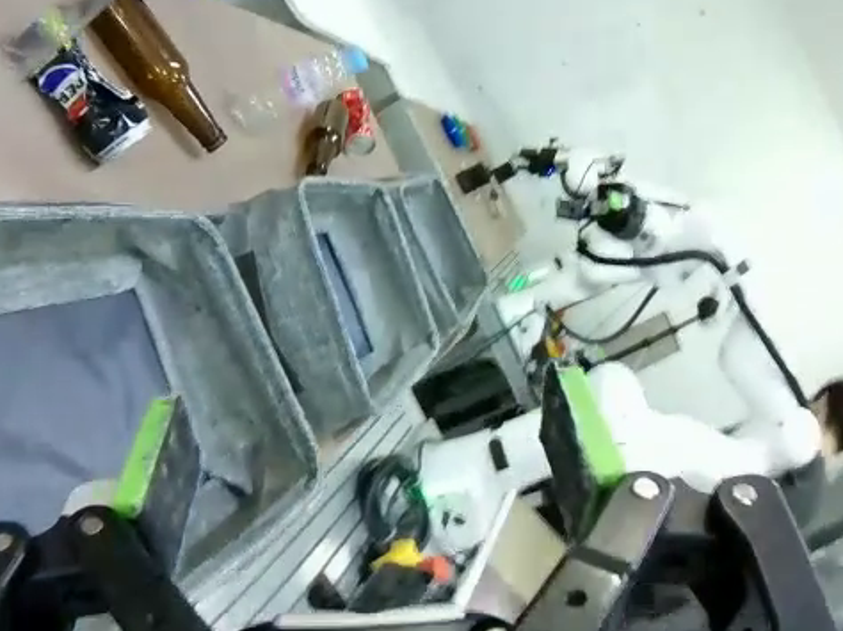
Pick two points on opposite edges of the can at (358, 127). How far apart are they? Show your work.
Real size ~ 11.7 cm
Edges: (356, 87), (360, 155)
Size in pixels = sqrt((360 - 356)**2 + (155 - 87)**2) = 68 px
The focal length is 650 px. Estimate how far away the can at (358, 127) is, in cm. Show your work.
Distance from the camera = focal length * real size / size in pixels = 650 * 11.7 / 68 = 111.8 cm
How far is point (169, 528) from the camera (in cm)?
11.1
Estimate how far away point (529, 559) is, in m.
1.077
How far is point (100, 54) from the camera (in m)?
0.569
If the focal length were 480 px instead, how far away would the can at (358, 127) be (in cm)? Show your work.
Distance from the camera = focal length * real size / size in pixels = 480 * 11.7 / 68 = 82.6 cm
